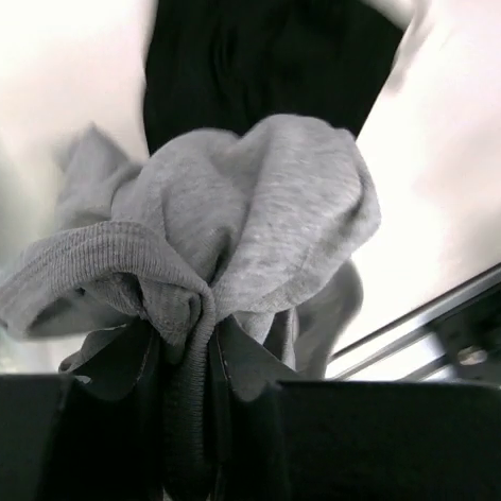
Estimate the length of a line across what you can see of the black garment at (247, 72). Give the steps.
True size ≈ 19.5 cm
Edge pixels: (145, 72), (389, 72)
Size in pixels = 389 - 145 = 244 px
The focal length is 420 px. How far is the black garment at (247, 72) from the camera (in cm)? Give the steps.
Depth = focal length · true size / size in pixels = 420 · 19.5 / 244 = 33.6 cm
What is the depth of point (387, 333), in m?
0.338
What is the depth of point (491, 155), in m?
0.345
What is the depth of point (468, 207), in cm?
34.4
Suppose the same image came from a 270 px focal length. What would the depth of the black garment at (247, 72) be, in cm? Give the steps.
Depth = focal length · true size / size in pixels = 270 · 19.5 / 244 = 21.6 cm
